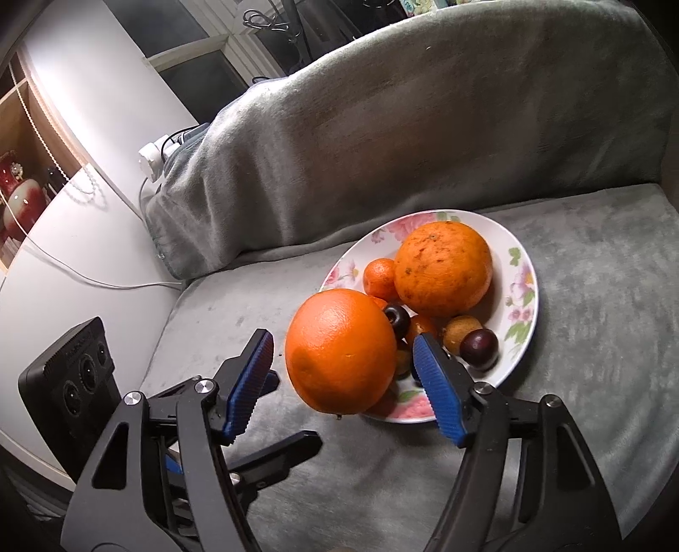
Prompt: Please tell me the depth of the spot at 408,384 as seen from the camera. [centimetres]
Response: That's 15.8 centimetres.

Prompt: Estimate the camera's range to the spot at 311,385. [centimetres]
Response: 12.2 centimetres from the camera.

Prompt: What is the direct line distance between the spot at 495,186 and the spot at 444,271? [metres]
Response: roughly 0.135 metres

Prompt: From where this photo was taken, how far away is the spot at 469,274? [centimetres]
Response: 14.3 centimetres.

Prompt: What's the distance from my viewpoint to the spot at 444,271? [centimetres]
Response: Estimated at 14.7 centimetres.

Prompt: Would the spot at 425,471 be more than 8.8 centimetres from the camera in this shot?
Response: Yes

